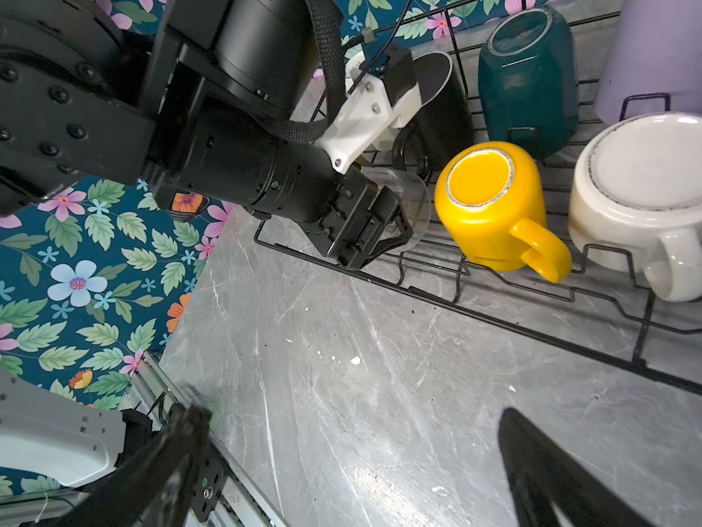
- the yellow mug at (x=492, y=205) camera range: 21.9 cm
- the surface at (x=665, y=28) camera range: 20.4 cm
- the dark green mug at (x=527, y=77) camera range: 24.1 cm
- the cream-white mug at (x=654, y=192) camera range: 18.3 cm
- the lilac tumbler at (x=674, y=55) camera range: 21.3 cm
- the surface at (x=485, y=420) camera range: 28.3 cm
